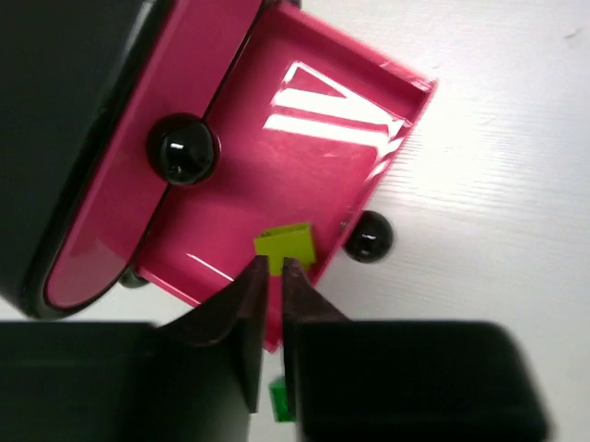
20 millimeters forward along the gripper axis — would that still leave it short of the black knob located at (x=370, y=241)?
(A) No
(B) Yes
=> (B) Yes
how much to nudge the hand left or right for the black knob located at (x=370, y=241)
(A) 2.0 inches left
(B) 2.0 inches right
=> (B) 2.0 inches right
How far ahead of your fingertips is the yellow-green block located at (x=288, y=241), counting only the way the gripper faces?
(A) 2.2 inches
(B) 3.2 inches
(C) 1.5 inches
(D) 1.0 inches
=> (C) 1.5 inches
